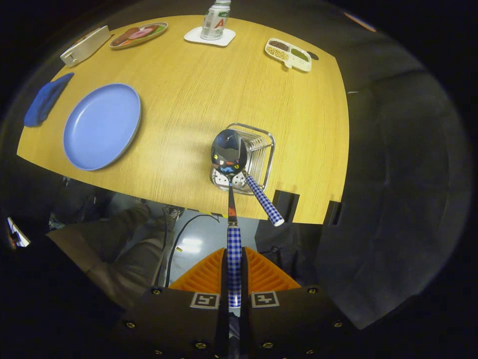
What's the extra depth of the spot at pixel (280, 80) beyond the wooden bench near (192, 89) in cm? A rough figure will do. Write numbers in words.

four centimetres

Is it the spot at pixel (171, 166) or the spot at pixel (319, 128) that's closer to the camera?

the spot at pixel (171, 166)

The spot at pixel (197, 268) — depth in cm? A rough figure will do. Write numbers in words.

ten centimetres

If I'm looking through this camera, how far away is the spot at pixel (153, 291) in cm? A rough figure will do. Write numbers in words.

six centimetres

